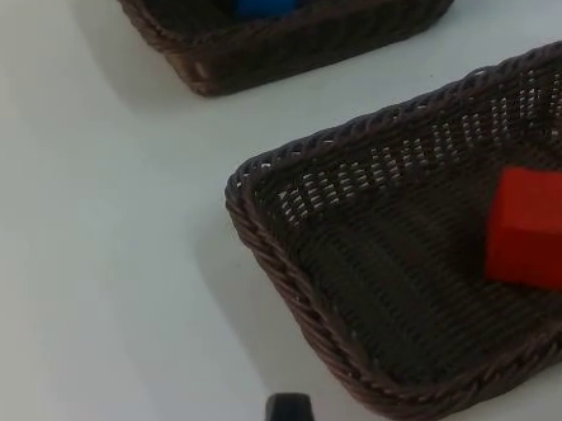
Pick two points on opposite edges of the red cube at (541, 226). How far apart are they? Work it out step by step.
Real span ≈ 6.7 cm
Endpoints: (534, 286), (548, 172)
Span in pixels = √((548 - 534)² + (286 - 172)²) = 115 px
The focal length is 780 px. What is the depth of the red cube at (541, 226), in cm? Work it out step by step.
Depth = focal length × real span / span in pixels = 780 × 6.7 / 115 = 45.4 cm
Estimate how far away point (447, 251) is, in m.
0.485
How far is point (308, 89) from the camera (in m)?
0.609
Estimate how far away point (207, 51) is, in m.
0.535
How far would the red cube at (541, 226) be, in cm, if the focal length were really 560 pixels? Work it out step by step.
Depth = focal length × real span / span in pixels = 560 × 6.7 / 115 = 32.6 cm
